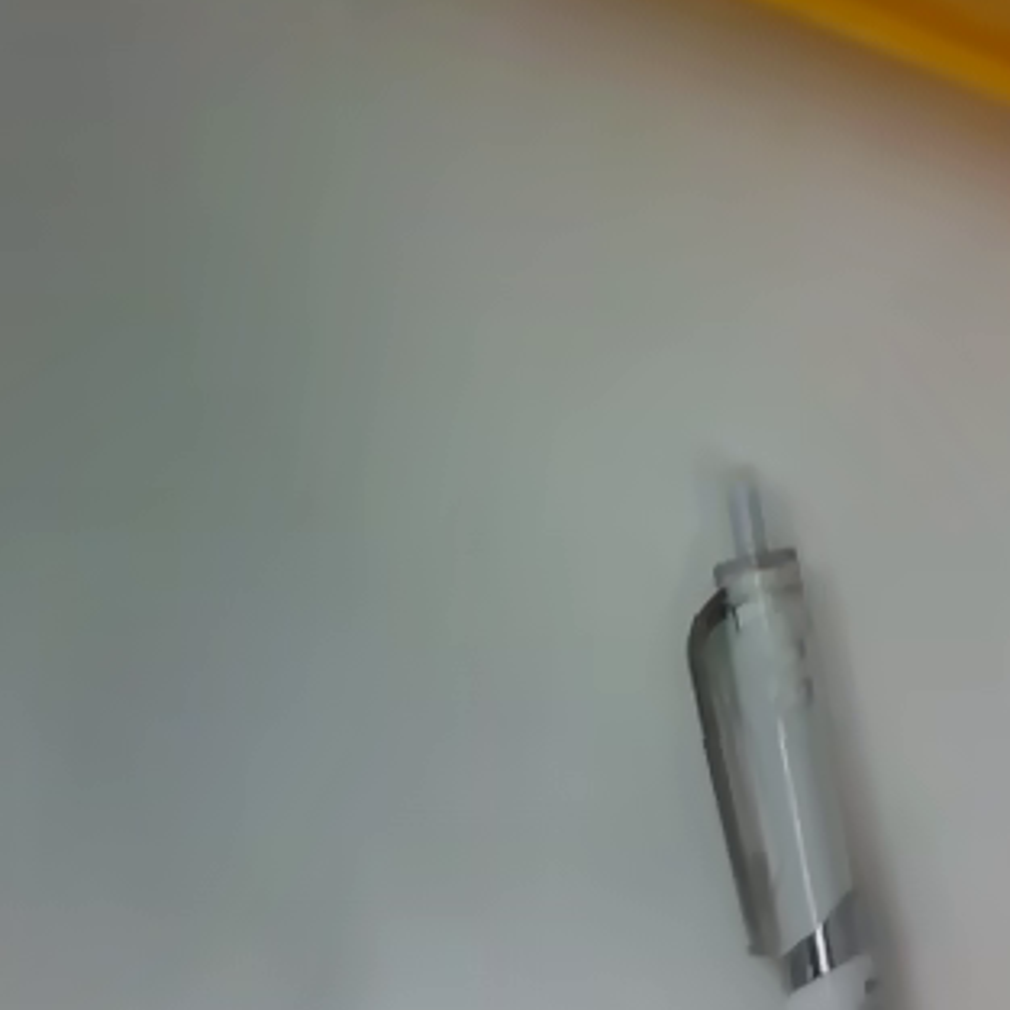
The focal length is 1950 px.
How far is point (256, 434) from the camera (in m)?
0.265
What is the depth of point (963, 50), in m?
0.227
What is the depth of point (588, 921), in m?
0.251
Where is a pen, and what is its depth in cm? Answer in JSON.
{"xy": [750, 640], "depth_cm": 24.7}
